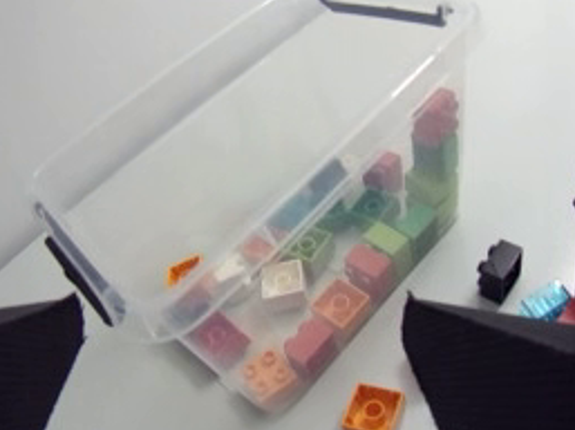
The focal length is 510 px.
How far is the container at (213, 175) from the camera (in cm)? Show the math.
Actual size ≈ 22.9 cm
Edges: (200, 47), (385, 294)
Apparent size = √((385 - 200)² + (294 - 47)²) = 309 px
Distance from the camera = focal length × actual size / apparent size = 510 × 22.9 / 309 = 37.8 cm
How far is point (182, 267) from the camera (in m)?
0.405
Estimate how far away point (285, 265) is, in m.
0.256
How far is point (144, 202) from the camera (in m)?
0.376
